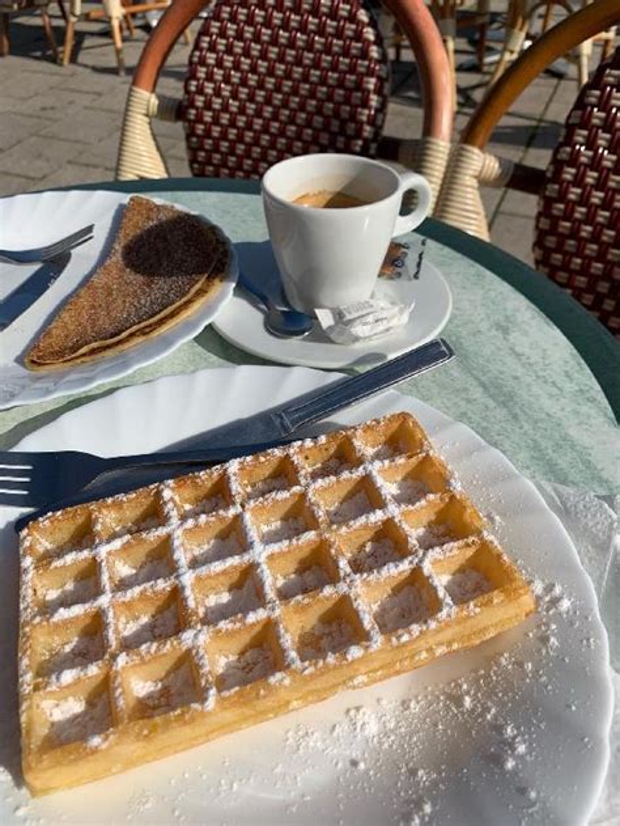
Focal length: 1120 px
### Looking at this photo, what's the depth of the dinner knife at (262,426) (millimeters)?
~493 mm

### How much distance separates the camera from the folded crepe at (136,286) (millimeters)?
~567 mm

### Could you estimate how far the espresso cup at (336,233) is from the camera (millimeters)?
~533 mm

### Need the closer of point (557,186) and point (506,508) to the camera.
Point (506,508)

